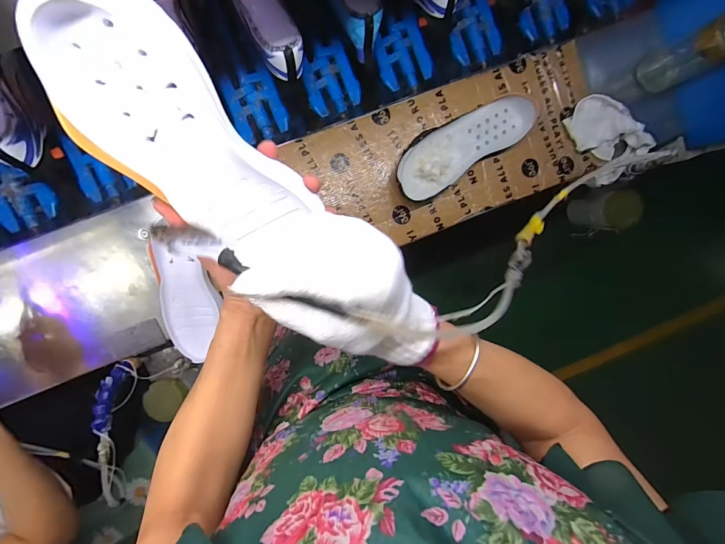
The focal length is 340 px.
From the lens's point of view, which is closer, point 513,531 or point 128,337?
point 513,531

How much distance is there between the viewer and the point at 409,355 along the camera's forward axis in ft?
0.855

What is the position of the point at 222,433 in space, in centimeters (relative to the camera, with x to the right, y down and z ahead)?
(-13.4, 15.4, 32.4)

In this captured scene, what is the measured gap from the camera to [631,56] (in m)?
0.597

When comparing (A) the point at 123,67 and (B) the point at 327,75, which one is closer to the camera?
(A) the point at 123,67

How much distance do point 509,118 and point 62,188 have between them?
74.9cm

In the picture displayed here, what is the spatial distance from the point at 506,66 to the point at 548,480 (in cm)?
62.0

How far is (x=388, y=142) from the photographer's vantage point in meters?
0.580

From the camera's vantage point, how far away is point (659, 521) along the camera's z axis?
0.635 feet

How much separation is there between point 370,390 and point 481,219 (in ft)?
1.948

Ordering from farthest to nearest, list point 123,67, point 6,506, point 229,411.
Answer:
point 6,506 → point 229,411 → point 123,67

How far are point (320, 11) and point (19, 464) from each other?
828mm

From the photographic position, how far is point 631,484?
0.214 metres

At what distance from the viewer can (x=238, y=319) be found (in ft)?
1.069

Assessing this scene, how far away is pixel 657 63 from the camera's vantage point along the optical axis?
0.565 meters

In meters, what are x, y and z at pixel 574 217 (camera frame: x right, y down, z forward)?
(0.481, -0.124, 0.771)

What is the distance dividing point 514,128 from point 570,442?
1.594 feet

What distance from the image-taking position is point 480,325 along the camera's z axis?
28.1 cm

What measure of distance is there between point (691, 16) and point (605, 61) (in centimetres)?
11.4

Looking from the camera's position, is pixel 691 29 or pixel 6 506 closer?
pixel 6 506

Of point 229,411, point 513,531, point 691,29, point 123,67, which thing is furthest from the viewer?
point 691,29

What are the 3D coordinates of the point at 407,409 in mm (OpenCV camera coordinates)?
(40, 121, 301)

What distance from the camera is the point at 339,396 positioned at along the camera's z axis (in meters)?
0.366
